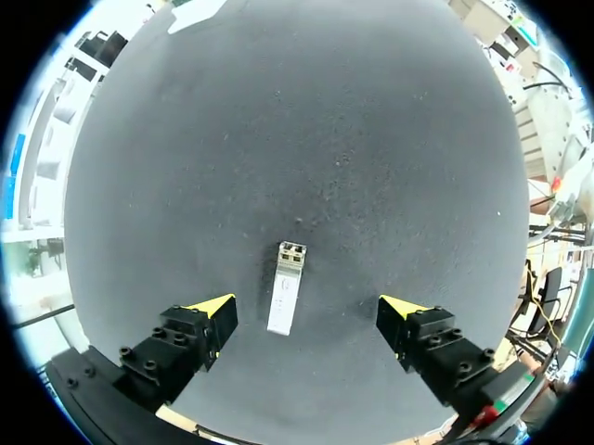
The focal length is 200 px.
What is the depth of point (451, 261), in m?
0.100
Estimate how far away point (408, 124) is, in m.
0.102
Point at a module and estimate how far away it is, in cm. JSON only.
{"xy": [285, 286], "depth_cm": 10.0}
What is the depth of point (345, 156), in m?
0.104
